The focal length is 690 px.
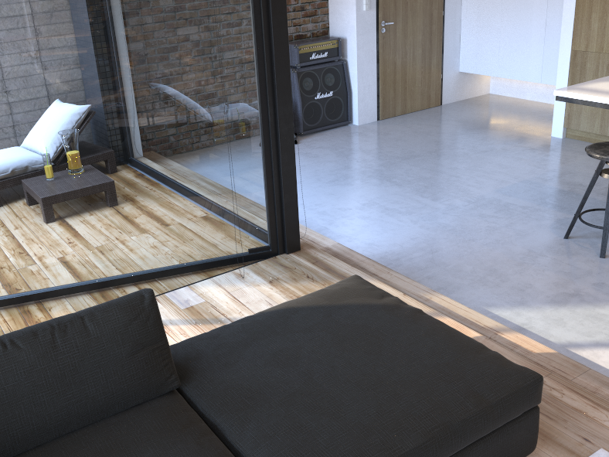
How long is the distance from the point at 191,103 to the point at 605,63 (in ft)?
13.7

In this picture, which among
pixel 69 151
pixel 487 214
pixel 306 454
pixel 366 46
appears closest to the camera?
pixel 306 454

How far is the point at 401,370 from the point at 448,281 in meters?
1.89

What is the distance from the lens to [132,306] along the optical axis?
7.26 ft

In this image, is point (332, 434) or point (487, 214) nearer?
point (332, 434)

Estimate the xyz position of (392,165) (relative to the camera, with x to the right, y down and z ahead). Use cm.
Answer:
(79, -56, 621)

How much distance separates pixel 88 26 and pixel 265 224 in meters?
1.46

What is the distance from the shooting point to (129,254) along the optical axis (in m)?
3.83

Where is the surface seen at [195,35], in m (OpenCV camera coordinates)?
(-0.56, -1.00, 3.53)

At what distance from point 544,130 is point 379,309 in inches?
196

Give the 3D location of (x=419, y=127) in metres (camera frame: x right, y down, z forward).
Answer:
(1.22, -1.08, 7.38)

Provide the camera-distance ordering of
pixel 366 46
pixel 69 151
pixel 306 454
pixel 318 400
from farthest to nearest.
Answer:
pixel 366 46
pixel 69 151
pixel 318 400
pixel 306 454

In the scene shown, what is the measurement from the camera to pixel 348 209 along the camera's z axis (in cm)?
528

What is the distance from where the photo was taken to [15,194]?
352 cm

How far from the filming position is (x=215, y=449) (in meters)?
2.02

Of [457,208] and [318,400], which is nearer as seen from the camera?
[318,400]

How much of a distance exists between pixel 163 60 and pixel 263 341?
172 centimetres

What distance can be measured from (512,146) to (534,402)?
460cm

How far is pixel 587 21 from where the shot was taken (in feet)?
20.3

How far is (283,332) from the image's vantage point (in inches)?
101

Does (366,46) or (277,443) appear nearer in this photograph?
(277,443)

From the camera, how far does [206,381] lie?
2.33 m

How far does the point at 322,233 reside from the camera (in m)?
4.88
